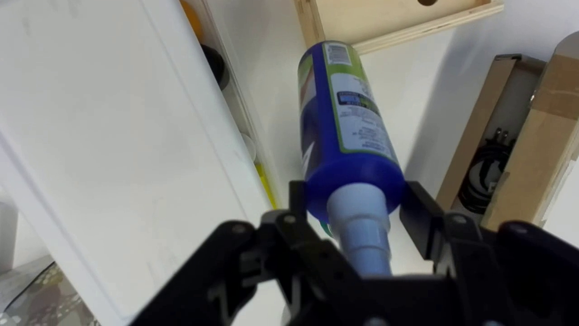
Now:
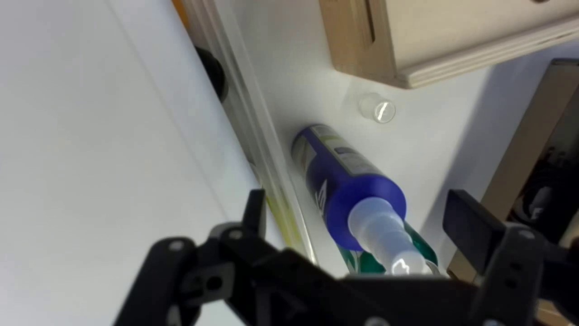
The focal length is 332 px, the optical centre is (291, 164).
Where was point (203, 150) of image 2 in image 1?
[199, 105]
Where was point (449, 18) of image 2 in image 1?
[362, 15]
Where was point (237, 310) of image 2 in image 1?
on the gripper
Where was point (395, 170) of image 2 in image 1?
hidden
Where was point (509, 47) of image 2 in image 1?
[404, 33]
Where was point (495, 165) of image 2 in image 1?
[454, 145]
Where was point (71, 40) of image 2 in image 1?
[119, 33]
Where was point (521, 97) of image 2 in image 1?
[471, 87]
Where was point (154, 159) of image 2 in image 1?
[167, 111]
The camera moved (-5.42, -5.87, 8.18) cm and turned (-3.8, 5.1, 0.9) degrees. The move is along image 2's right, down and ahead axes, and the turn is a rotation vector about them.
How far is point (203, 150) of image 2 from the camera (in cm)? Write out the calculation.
In image 1: (199, 105)
Lens distortion: small
With the camera's turn undone = (199, 105) rotated by (3.8, -5.1, -0.9) degrees = (164, 82)
Shift in y = 82 - 150 = -68 px
Pixels from centre = 82 - 164 = -82 px
Depth = (focal length * move down - pixels from centre * move ahead) / shift = (332 * (-5.87) - (-82) * 8.18) / (-68) = (-1948.84 - (-670.76)) / (-68) = -1278.08 / (-68) = 18.8 cm
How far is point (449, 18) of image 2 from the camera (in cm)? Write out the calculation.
In image 1: (362, 15)
Lens distortion: small
With the camera's turn undone = (362, 15) rotated by (3.8, -5.1, -0.9) degrees = (331, -11)
Shift in x = 331 - 449 = -118 px
Pixels from centre = 331 - 291 = 40 px
Depth = (focal length * move right - pixels from centre * move ahead) / shift = (332 * (-5.42) - 40 * 8.18) / (-118) = (-1799.44 - 327.2) / (-118) = -2126.64 / (-118) = 18.0 cm
